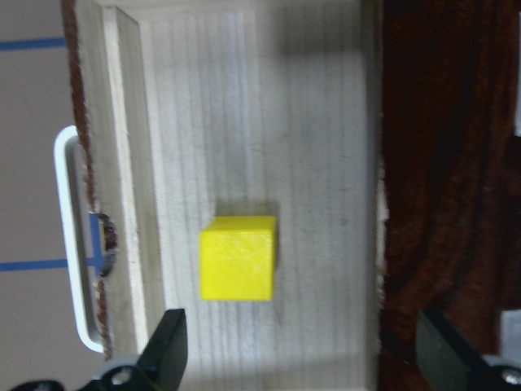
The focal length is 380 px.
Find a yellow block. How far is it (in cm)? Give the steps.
Location: (238, 243)
Edges: (200, 258), (273, 258)
Span in pixels = 273 - 200 = 73 px
Actual span ≈ 4.8 cm
Distance = focal length * actual span / span in pixels = 380 * 4.8 / 73 = 25.0 cm
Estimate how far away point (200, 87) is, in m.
0.278
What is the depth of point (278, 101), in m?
0.277
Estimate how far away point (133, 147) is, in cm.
25.7
